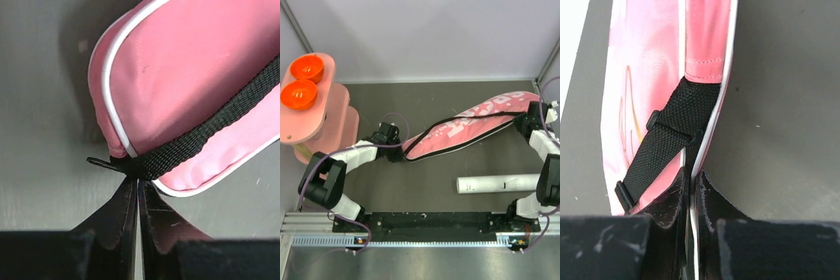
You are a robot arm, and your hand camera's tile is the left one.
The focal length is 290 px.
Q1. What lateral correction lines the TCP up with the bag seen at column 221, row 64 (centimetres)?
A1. Right: 4.1 centimetres

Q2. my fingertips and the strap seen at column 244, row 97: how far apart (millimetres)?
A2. 72 millimetres

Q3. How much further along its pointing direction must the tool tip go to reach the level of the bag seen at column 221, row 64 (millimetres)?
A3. 42 millimetres

